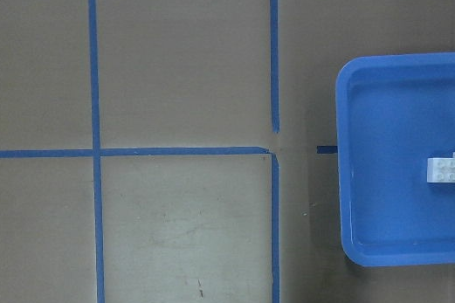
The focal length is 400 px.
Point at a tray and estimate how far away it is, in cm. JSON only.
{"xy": [410, 109], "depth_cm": 53.8}
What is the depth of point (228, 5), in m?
0.533
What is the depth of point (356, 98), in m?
0.537
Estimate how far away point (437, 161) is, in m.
0.522
